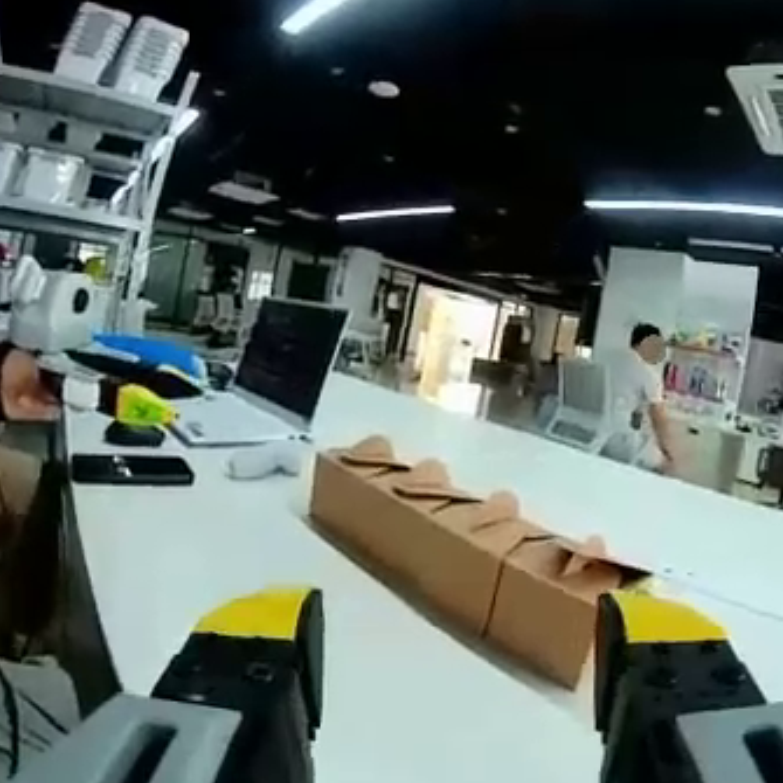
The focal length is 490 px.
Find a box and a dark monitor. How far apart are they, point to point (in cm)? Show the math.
Box: at (515, 585), depth ≈ 36.1 cm
Dark monitor: at (293, 342), depth ≈ 97.7 cm
Offset across the image ≈ 44.8 cm
Depth offset = 97.7 − 36.1 = 61.6 cm
Total distance = √(offset across the image² + depth offset²) = √(44.8² + 61.6²) = 76.2 cm
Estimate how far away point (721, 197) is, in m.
3.439
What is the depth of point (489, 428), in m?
1.391
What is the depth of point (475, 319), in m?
5.285
